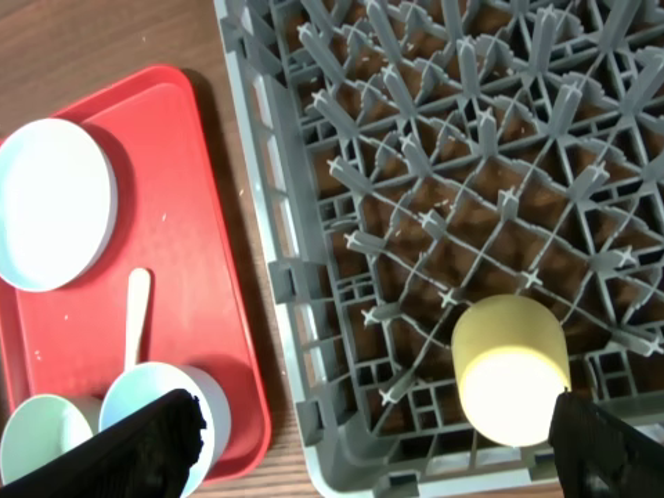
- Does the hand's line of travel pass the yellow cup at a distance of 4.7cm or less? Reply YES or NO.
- NO.
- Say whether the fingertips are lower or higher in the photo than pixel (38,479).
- Higher.
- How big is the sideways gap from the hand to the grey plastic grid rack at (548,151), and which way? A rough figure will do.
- 14cm right.
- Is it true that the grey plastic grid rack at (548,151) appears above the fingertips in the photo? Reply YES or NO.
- YES.
